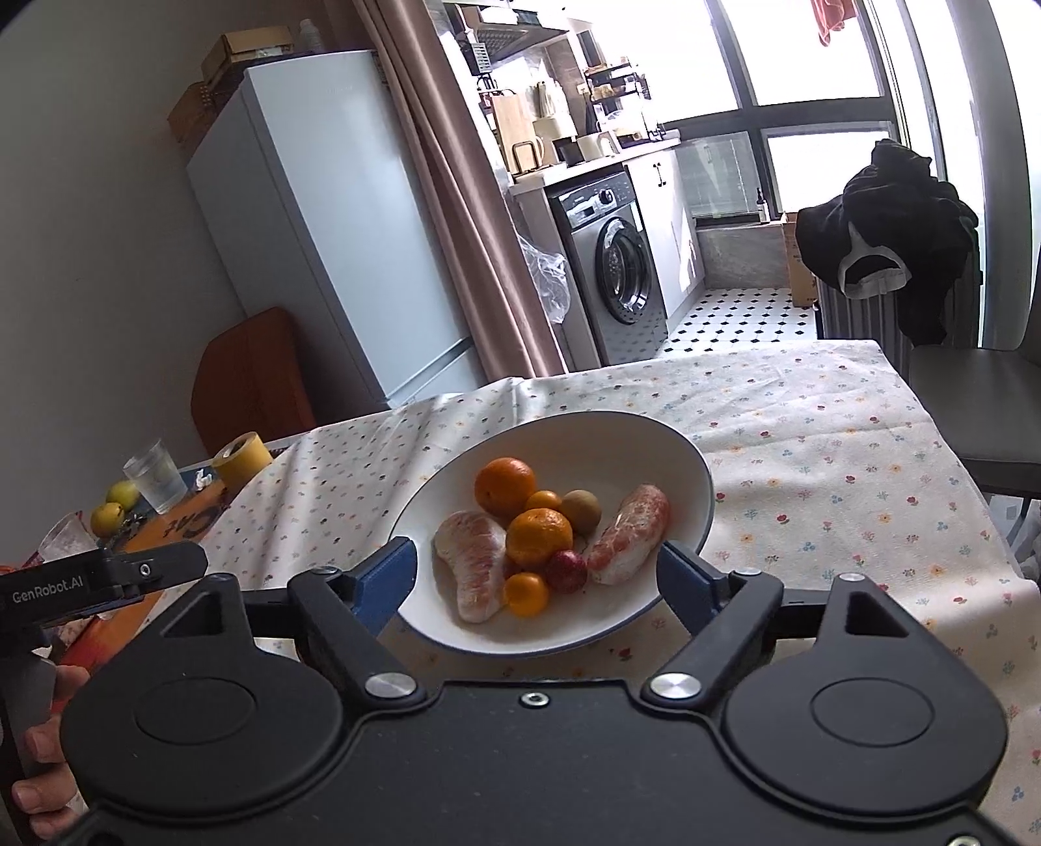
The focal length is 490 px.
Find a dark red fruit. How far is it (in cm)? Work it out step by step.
Position in the image: (565, 571)
Edges: (544, 572), (587, 572)
Size in pixels = 587 - 544 = 43 px
Actual size ≈ 2.4 cm
Distance = focal length × actual size / size in pixels = 490 × 2.4 / 43 = 27.3 cm
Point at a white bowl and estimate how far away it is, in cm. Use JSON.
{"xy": [664, 456], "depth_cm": 30.3}
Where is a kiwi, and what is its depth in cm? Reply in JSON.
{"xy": [580, 505], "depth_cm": 29.5}
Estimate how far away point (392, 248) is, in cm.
106.6
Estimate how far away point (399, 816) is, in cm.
3.5
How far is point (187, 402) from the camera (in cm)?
113.9
